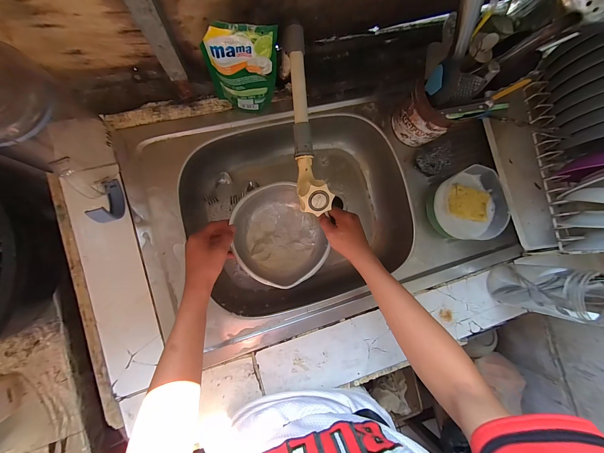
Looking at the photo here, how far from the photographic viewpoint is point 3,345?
549mm

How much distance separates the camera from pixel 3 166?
0.556 metres

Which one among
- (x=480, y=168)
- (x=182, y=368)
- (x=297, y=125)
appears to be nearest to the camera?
(x=182, y=368)

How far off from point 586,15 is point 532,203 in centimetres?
37.1

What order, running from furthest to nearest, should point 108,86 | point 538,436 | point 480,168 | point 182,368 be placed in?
point 480,168, point 108,86, point 182,368, point 538,436

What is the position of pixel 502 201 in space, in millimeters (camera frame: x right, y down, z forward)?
(427, -53, 543)

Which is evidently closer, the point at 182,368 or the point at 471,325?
the point at 182,368

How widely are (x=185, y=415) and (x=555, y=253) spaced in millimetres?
722

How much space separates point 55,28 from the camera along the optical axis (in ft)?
1.139

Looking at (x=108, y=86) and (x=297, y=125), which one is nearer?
(x=297, y=125)

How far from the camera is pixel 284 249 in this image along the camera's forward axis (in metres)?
0.544

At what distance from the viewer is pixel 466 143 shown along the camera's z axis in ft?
2.078

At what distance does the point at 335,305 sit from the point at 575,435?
333mm

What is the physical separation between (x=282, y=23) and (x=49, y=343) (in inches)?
31.99

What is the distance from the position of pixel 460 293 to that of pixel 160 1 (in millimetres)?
719

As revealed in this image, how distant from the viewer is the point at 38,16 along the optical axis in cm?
32.3

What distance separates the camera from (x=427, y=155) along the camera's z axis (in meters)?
0.551

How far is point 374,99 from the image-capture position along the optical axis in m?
0.570

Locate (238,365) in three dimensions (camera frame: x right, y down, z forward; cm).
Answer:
(-11.7, 25.7, 47.2)

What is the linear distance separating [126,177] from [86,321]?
25.9cm

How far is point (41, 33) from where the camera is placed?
1.145 feet

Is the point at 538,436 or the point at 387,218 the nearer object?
the point at 538,436

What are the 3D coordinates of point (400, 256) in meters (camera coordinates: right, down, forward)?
(0.223, 0.069, 0.576)
